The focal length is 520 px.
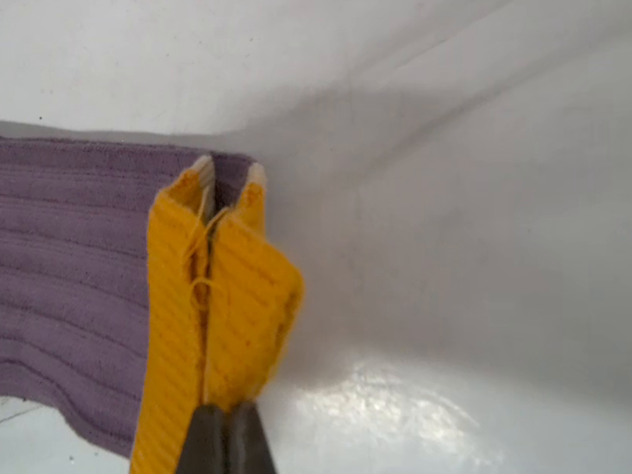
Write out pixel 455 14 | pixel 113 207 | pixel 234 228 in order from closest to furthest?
pixel 234 228, pixel 455 14, pixel 113 207

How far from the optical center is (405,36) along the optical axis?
0.14m

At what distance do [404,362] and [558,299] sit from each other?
4.1 cm

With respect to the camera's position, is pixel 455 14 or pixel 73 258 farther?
pixel 73 258

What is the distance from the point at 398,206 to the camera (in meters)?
0.15

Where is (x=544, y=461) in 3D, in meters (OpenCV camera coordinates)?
(0.054, 0.050, 0.154)

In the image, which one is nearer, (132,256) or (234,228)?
(234,228)

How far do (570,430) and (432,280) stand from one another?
0.147 ft

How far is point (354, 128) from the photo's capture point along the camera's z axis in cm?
14.5

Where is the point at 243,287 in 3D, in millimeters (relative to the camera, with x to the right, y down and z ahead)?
(-14, 8, 98)

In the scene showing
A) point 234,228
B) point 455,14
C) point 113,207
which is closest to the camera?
point 234,228

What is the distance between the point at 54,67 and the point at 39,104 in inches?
0.53

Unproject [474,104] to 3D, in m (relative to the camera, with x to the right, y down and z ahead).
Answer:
(0.039, -0.033, 0.139)

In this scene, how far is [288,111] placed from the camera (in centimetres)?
14.7

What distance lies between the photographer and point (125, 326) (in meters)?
0.16

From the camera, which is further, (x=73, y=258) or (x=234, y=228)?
(x=73, y=258)

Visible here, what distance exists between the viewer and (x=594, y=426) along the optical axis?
15.0 centimetres

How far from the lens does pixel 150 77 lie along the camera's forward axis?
6.00 inches

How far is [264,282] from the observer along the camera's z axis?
0.10 m

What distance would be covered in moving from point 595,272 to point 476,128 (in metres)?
0.04

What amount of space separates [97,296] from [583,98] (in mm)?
144

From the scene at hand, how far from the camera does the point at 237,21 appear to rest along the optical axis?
0.14 m

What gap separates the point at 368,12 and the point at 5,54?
12.4 cm
